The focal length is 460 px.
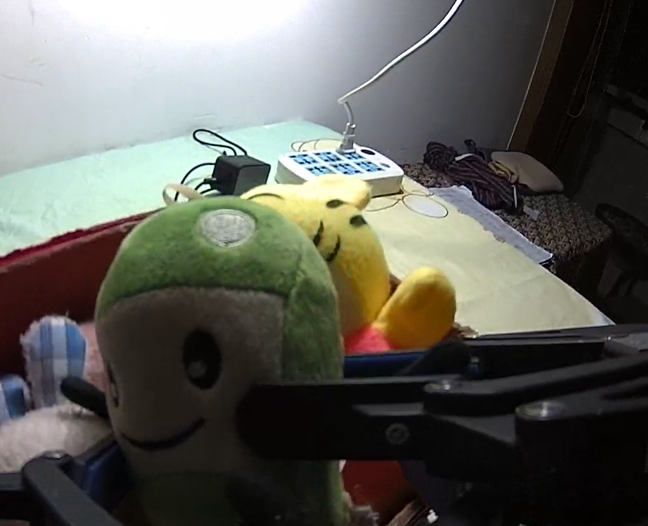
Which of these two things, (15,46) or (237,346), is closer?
(237,346)

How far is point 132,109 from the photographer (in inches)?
23.75

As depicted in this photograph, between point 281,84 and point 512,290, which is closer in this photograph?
point 512,290

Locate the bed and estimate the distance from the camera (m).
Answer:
(482, 267), 0.538 m

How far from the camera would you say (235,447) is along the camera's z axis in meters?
0.104

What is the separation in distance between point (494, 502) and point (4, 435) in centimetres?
14.9

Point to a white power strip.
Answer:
(338,168)

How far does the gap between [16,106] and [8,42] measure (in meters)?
0.089

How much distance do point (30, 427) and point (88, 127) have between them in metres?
0.555

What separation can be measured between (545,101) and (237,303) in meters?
1.589

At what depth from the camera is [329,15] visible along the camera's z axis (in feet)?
2.437

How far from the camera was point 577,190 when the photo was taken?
2477 millimetres

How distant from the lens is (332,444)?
9.7cm

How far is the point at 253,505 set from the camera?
98 millimetres

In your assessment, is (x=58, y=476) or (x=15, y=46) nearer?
(x=58, y=476)

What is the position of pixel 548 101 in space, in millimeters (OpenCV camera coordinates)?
(768, -565, 1385)

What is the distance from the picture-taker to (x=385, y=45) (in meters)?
0.873

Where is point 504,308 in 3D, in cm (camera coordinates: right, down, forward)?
(19.7, 4.5, 47.7)

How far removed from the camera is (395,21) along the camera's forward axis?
85.1 centimetres
